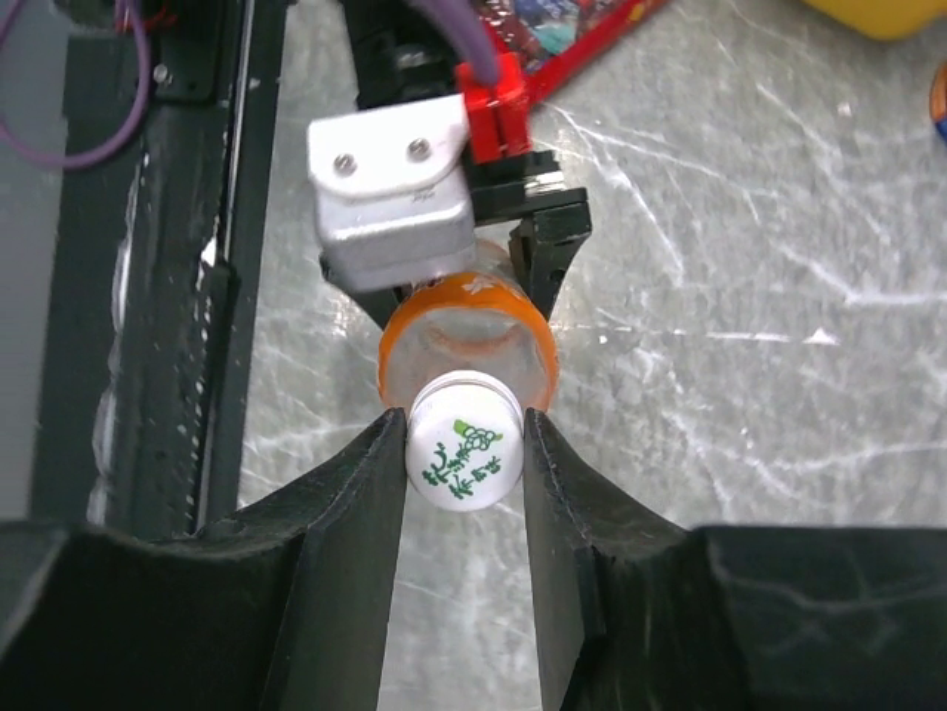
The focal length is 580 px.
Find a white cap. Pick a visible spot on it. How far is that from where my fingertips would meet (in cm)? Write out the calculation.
Where the fingertips would meet: pixel (463, 424), depth ≈ 14.9 cm
White cap: pixel (463, 459), depth ≈ 14.0 cm
Ahead = object depth - fingertip depth = 14.0 - 14.9 = -0.9 cm
Right of the fingertips ≈ 0.0 cm
Down from the fingertips ≈ 0.7 cm
Distance = sqrt(ahead^2 + right^2 + down^2) = sqrt((-0.9)^2 + 0.0^2 + 0.7^2) = 1.1 cm
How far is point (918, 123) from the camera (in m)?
0.439
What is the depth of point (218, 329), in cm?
42.8
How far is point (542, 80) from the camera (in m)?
0.418
